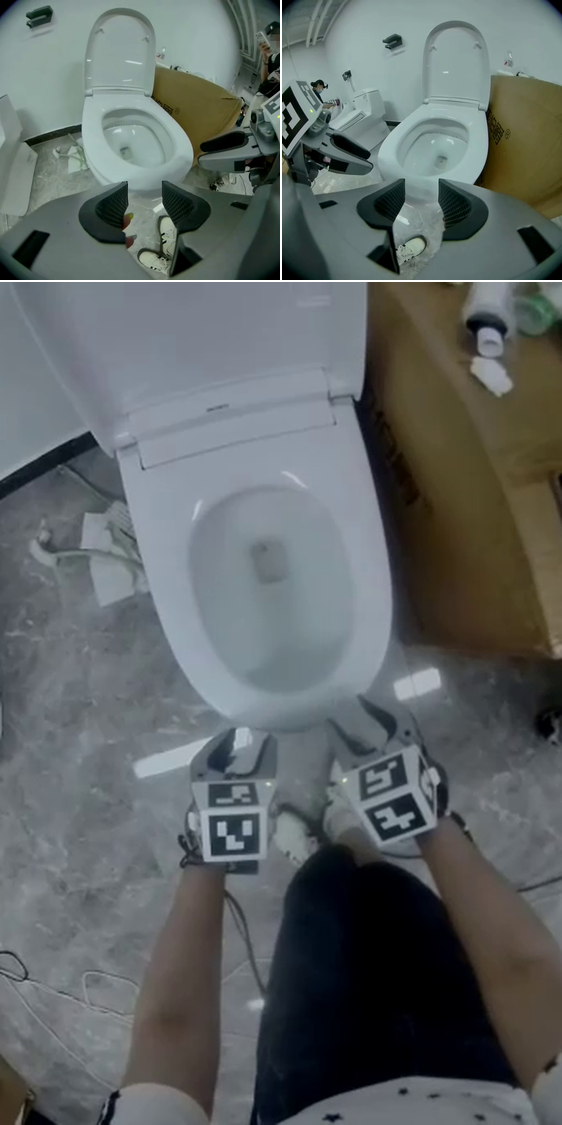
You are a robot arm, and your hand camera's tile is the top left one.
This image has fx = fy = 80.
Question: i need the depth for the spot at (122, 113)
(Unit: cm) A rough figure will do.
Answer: 40 cm

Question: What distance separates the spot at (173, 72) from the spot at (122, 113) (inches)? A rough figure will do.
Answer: 14 in

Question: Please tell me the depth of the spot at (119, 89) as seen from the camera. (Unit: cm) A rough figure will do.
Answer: 40 cm

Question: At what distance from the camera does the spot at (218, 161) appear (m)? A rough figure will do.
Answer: 0.09 m

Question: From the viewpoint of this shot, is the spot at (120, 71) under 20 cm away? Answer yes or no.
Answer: no

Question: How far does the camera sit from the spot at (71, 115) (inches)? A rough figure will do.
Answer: 25 in

